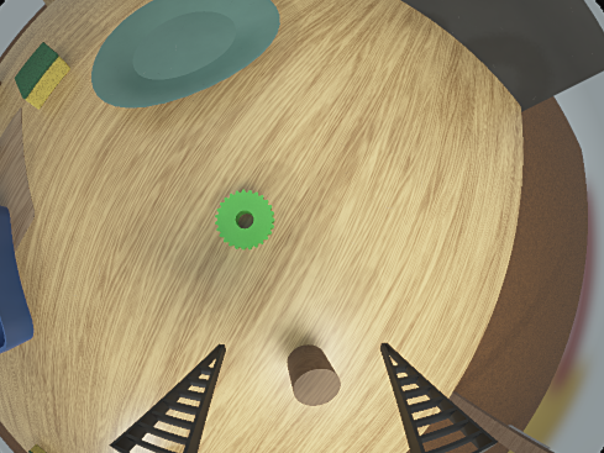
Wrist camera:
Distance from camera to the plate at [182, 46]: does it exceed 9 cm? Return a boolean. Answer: True
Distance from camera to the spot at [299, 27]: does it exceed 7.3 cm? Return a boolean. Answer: True
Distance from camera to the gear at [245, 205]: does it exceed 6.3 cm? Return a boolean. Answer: True
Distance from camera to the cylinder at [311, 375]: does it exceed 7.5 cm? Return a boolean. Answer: True
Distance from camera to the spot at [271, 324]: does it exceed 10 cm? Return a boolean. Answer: True
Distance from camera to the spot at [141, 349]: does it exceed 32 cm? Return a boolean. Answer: False
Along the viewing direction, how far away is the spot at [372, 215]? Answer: Maybe 17.3 cm.
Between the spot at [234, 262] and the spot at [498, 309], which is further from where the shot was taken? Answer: The spot at [498, 309] lies farther out.
